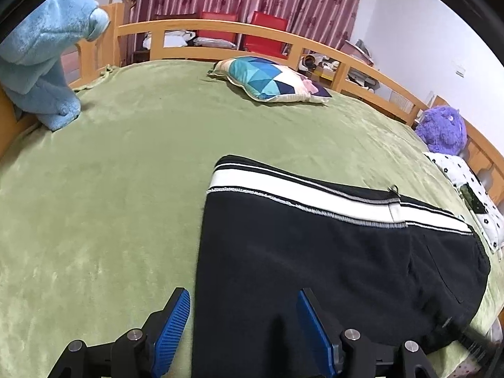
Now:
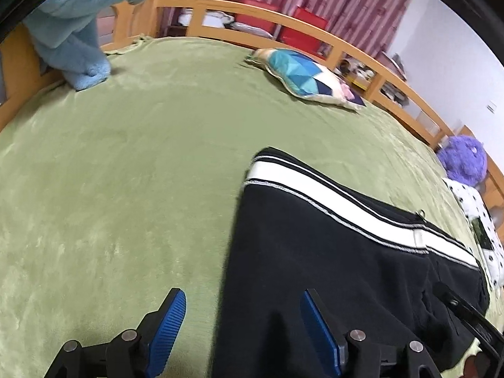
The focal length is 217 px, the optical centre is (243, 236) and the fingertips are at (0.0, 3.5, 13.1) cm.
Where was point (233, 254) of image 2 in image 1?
[201, 258]
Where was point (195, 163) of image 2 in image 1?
[163, 182]
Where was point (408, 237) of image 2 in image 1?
[384, 213]
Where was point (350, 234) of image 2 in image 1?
[322, 220]
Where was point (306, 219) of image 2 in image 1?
[270, 214]
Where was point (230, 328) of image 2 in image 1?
[204, 327]
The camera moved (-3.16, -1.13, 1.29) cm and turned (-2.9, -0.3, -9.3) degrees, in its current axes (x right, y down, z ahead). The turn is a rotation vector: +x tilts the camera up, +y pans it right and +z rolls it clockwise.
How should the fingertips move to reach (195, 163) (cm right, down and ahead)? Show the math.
In image 1: (163, 182)
Lens distortion: too large to triangulate
Estimated depth ≈ 24.6 cm
Right of the camera ≈ -5.8 cm
Down from the camera ≈ -8.9 cm
Offset = (right, down, depth) − fingertips = (-5.8, -8.9, 24.6) − (0.0, 3.5, 13.1) = (-5.8, -12.4, 11.5) cm
If I closed now, would that point be between the fingertips? no
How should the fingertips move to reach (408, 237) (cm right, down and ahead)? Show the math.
In image 1: (384, 213)
Lens distortion: too large to triangulate
Estimated depth ≈ 24.0 cm
Right of the camera ≈ 23.2 cm
Down from the camera ≈ 0.1 cm
Offset = (right, down, depth) − fingertips = (23.2, 0.1, 24.0) − (0.0, 3.5, 13.1) = (23.2, -3.4, 10.9) cm
If I closed now, would that point be between the fingertips? no
